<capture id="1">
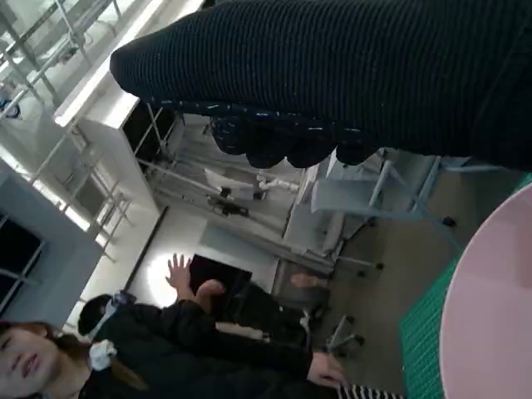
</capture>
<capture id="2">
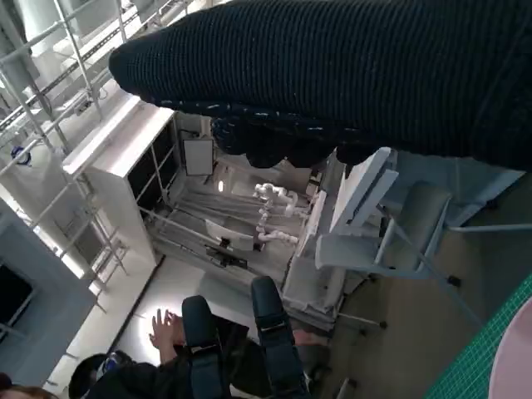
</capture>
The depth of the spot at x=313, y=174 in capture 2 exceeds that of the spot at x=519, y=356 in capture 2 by 386.9 cm.
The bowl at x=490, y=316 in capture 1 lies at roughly 29.0 cm from the camera.
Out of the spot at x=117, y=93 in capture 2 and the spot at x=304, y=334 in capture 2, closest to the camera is the spot at x=117, y=93 in capture 2.
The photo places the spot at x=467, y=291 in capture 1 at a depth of 29.3 cm.
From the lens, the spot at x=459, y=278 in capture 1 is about 29.4 cm away.
